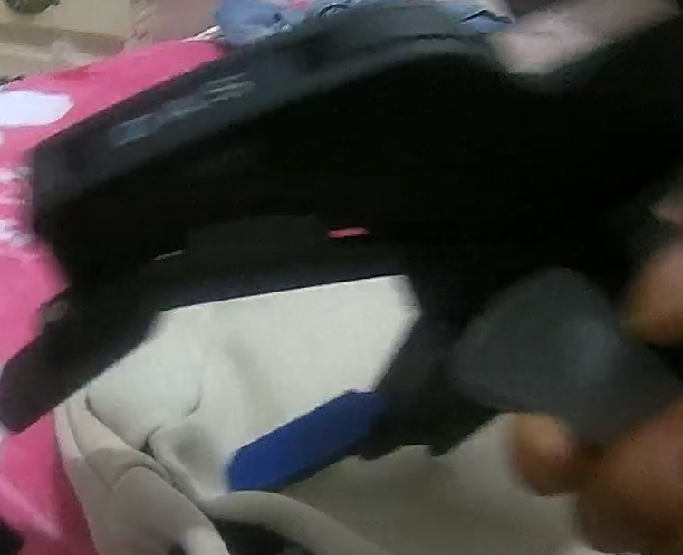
* **Euclidean distance the cream nightstand at 66,13 to the surface at 93,217:** 126.6 centimetres
* **depth order the surface at 106,40 vs the surface at 399,22 - farther:** the surface at 106,40
* **the cream nightstand at 66,13 distance to camera:** 115.6 centimetres
* **shallower of the surface at 298,464 and the surface at 440,222:** the surface at 440,222
